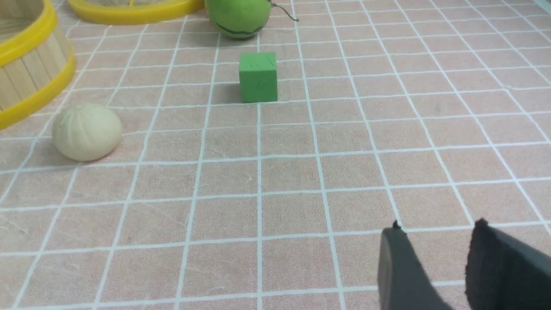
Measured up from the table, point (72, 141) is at 1.0 in.
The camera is 8.7 in above the table.
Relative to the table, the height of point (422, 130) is 0.0 in.
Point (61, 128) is 1.3 in above the table.
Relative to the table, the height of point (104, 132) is 0.9 in.
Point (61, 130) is 1.2 in above the table.
